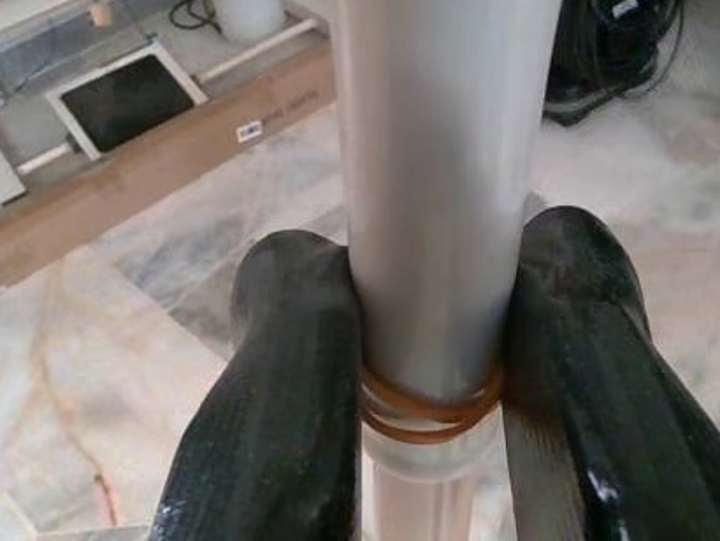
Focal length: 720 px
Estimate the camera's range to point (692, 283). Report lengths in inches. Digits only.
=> 39
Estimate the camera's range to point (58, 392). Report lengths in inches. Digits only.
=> 41
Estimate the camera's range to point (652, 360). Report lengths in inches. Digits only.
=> 3
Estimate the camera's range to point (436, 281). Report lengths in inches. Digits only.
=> 3
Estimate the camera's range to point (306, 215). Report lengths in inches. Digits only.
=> 47
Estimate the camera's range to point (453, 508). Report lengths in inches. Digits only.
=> 5
